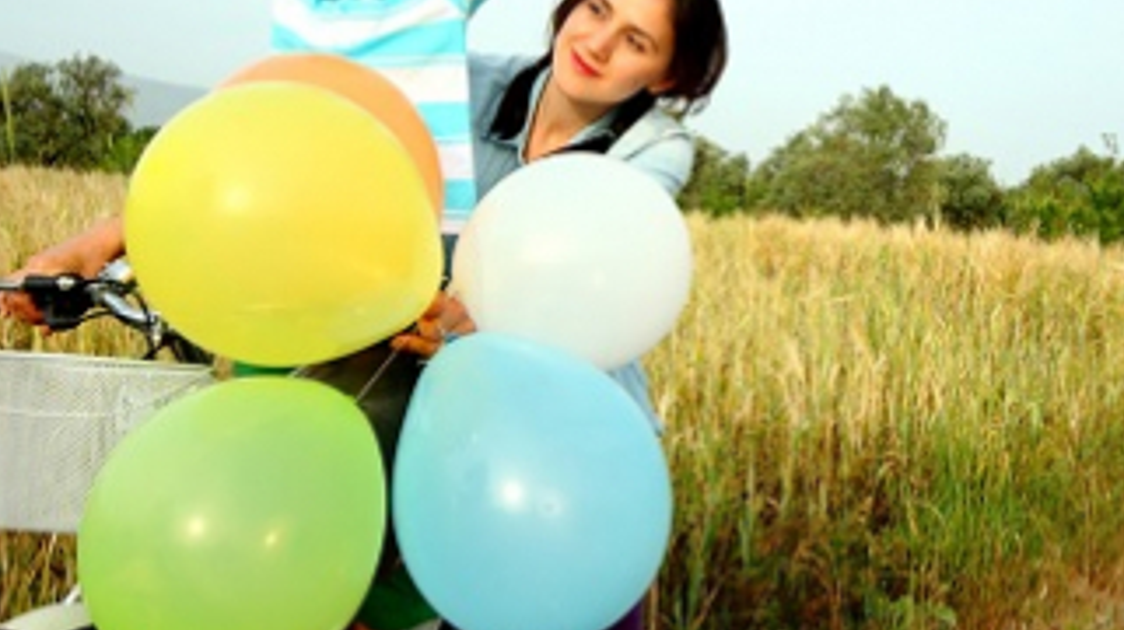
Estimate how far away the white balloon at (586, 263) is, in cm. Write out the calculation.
Opposite edges: (469, 217), (689, 291)
Real span: about 29.5 cm
Apparent span = sqrt((689 - 469)^2 + (291 - 217)^2) = 232 px
Focal length: about 1430 px
Depth = focal length * real span / apparent span = 1430 * 29.5 / 232 = 181.8 cm
